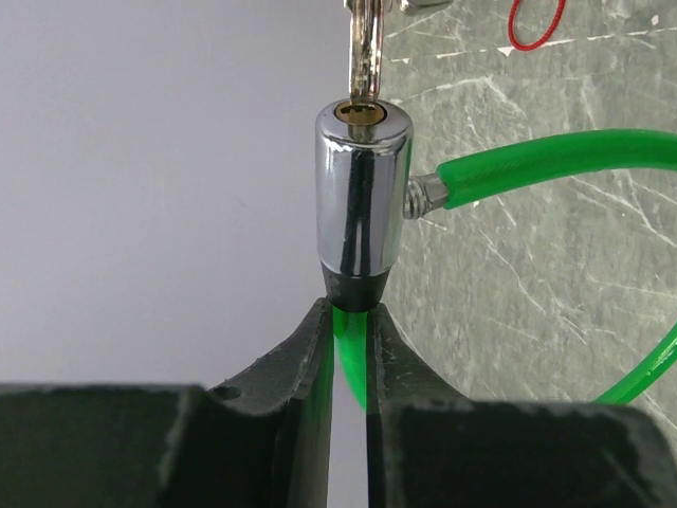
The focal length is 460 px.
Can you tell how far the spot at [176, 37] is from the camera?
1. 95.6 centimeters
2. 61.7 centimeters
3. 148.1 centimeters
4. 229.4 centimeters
2
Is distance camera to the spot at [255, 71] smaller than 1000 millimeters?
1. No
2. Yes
2
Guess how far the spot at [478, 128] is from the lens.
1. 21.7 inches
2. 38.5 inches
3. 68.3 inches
1
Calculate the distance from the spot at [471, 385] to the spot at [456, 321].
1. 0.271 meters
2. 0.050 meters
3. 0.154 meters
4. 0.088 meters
4
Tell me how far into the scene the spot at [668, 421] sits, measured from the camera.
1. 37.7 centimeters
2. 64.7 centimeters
1
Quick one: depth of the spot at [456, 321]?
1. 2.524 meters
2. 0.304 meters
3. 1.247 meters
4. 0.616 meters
4
